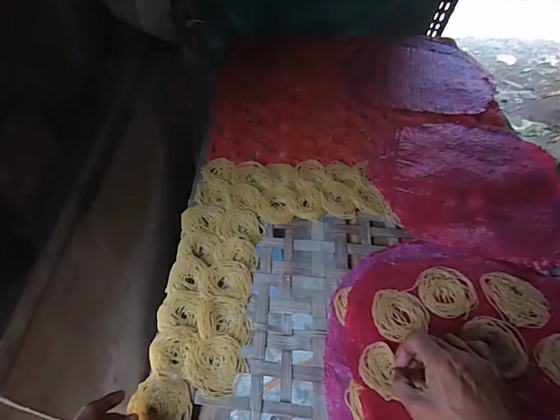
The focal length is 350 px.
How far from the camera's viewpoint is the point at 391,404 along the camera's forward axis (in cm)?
41.2

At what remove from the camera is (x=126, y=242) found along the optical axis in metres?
1.021

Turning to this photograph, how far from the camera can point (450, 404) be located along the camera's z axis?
1.110 ft

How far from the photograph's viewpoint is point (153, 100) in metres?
1.215

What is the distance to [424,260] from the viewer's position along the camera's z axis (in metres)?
0.535

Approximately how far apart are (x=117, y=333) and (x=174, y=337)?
2.035 ft

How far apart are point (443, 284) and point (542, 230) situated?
8.76 inches

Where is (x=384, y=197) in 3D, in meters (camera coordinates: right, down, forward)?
(0.176, -0.022, 0.618)

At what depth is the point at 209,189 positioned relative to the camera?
610mm

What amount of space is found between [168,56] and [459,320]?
1.213 metres

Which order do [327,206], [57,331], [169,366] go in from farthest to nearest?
[57,331] > [327,206] > [169,366]

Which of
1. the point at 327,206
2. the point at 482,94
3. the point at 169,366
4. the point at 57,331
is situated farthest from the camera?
the point at 482,94

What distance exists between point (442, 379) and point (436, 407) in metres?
0.025

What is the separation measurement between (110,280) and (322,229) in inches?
26.08

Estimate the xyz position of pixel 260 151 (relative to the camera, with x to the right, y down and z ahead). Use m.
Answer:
(-0.041, -0.115, 0.678)

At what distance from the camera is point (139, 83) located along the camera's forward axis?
3.642ft

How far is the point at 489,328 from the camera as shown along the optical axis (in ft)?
1.558

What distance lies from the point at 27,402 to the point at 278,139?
67.7 cm

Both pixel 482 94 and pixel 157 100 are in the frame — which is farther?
pixel 157 100

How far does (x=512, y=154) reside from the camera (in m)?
0.674

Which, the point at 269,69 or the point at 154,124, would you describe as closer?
the point at 269,69

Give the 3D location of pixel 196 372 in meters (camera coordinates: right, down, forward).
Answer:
(-0.106, 0.206, 0.431)

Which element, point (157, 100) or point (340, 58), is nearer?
point (340, 58)
